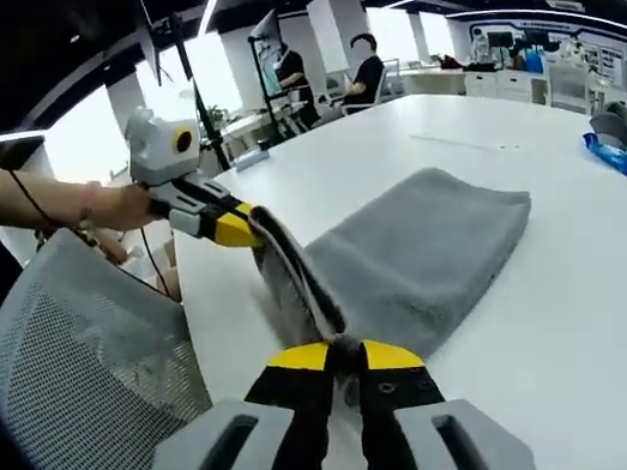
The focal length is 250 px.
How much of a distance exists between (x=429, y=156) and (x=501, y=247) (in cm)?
28.3

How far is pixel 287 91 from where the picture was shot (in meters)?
1.795

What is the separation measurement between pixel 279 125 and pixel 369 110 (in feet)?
4.968

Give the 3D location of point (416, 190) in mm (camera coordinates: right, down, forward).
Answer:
(136, -60, 314)

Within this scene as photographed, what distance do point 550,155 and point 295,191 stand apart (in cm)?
50.6

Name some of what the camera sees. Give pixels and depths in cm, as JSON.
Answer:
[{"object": "towel", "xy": [422, 251], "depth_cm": 22.9}]

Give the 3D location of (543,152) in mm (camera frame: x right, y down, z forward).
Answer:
(433, -156, 313)

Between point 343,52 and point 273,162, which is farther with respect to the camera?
point 343,52

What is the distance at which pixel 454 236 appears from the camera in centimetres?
22.7

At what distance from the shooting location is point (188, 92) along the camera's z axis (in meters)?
0.762

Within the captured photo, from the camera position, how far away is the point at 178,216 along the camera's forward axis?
214 millimetres

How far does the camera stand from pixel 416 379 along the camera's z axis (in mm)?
69

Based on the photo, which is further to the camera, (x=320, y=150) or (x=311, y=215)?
(x=320, y=150)

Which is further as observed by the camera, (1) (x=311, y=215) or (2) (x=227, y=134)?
(2) (x=227, y=134)

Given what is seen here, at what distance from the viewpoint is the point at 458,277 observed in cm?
18.5

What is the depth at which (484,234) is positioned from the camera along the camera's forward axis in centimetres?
21.1

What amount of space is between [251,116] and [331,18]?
2.524 m

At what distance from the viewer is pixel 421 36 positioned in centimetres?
407.9
